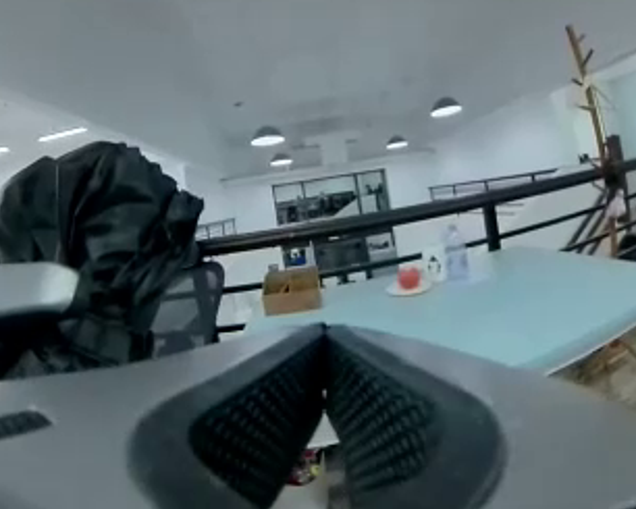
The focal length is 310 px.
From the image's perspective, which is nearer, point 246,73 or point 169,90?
point 169,90

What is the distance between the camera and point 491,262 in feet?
3.835

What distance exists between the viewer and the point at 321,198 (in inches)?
256.24

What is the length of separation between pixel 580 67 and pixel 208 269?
1.825 meters

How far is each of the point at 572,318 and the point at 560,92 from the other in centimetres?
519.9

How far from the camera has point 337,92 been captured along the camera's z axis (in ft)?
16.977

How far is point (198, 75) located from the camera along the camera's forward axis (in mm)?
3834

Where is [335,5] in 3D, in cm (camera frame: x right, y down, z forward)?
(19.2, -291.7, 293.2)

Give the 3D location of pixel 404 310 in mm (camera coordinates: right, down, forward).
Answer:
(246, 167, 910)

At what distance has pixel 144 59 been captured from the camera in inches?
114.71

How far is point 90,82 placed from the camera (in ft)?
7.491

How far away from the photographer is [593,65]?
261.6 cm

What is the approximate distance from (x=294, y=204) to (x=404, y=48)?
3745mm

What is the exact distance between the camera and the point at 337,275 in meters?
1.421

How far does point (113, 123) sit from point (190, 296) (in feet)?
9.091

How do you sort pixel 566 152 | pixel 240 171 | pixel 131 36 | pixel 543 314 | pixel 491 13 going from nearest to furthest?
1. pixel 543 314
2. pixel 131 36
3. pixel 491 13
4. pixel 566 152
5. pixel 240 171

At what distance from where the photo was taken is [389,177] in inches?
257.70

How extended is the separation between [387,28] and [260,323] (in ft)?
14.058

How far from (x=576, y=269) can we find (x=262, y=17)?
384.0 cm

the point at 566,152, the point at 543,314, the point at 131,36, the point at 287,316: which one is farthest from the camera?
the point at 566,152

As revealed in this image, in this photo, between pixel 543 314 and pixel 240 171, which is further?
pixel 240 171

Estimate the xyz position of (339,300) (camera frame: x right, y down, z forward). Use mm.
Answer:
(75, 159, 1109)

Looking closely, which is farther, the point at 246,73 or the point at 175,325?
the point at 246,73
